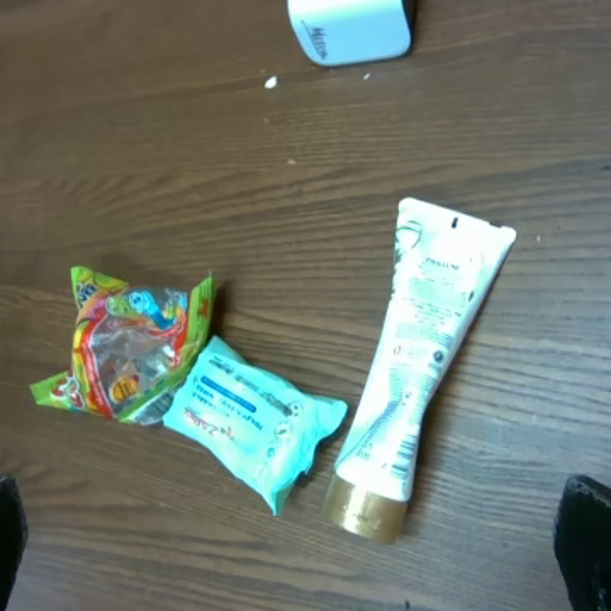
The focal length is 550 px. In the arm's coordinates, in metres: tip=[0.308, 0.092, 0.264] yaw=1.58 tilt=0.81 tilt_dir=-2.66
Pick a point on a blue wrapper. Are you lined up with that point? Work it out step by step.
Blue wrapper: pixel (260, 423)
Going straight down, the gripper lands at: (481, 471)
Offset right in the image ≈ -0.137 m
Offset up in the image ≈ 0.030 m
Image right, in the arm's axes = (cos(yaw), sin(yaw)) = (cos(1.58), sin(1.58)) = (-0.009, 1.000)
Image up, in the arm's axes = (-sin(yaw), cos(yaw)) = (-1.000, -0.009)
Move = offset right × image right + offset up × image up = -0.137 × (-0.009, 1.000) + 0.030 × (-1.000, -0.009) = (-0.029, -0.137) m
Target = tip + move = (0.308, 0.092) + (-0.029, -0.137) = (0.279, -0.045) m
Distance to move = √((-0.029)² + (-0.137)²) = 0.140 m
Lined up (within 0.02 m)? 0.140 ≥ 0.02, so no
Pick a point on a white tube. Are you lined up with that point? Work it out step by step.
White tube: pixel (452, 248)
Going straight down, the gripper lands at: (481, 471)
Offset right in the image ≈ -0.004 m
Offset up in the image ≈ 0.137 m
Image right, in the arm's axes = (cos(yaw), sin(yaw)) = (cos(1.58), sin(1.58)) = (-0.009, 1.000)
Image up, in the arm's axes = (-sin(yaw), cos(yaw)) = (-1.000, -0.009)
Move = offset right × image right + offset up × image up = -0.004 × (-0.009, 1.000) + 0.137 × (-1.000, -0.009) = (-0.137, -0.005) m
Target = tip + move = (0.308, 0.092) + (-0.137, -0.005) = (0.171, 0.087) m
Distance to move = √((-0.137)² + (-0.005)²) = 0.137 m
Lined up (within 0.02 m)? 0.137 ≥ 0.02, so no
